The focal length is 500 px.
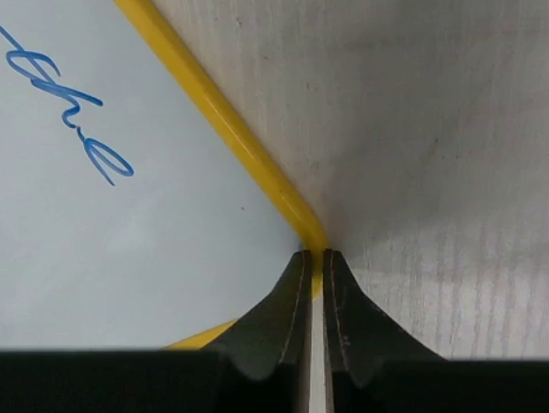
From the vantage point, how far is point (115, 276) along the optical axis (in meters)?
0.19

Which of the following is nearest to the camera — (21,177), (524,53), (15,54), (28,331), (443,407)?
(443,407)

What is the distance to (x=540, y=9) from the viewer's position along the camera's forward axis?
9.8cm

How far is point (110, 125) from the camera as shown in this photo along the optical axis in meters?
0.15

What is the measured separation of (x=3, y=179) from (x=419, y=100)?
0.487ft

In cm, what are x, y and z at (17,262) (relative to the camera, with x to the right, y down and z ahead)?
(-10.3, 2.3, 21.0)

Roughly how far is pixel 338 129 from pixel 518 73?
4.5 centimetres

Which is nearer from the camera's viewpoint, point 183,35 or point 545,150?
point 545,150

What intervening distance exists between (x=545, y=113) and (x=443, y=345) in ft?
0.26

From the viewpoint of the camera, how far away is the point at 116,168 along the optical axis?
6.40 inches

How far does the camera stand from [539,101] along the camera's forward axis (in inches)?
4.20

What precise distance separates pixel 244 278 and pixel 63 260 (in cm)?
7.6

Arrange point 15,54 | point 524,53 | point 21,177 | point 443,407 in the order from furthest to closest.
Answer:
point 21,177 > point 15,54 > point 524,53 > point 443,407

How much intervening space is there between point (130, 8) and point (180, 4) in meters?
0.01

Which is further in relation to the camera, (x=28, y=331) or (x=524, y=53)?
(x=28, y=331)

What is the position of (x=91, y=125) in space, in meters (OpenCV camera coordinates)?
(-0.055, -0.025, 0.157)

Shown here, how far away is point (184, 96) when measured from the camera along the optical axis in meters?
0.14

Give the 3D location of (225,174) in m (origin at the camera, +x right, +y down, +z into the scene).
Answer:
(-0.014, -0.009, 0.149)

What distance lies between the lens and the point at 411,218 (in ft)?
0.44

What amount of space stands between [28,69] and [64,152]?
1.06 inches

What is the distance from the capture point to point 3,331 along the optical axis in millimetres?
243

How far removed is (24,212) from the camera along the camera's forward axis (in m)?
0.19

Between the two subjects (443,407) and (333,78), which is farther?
(333,78)
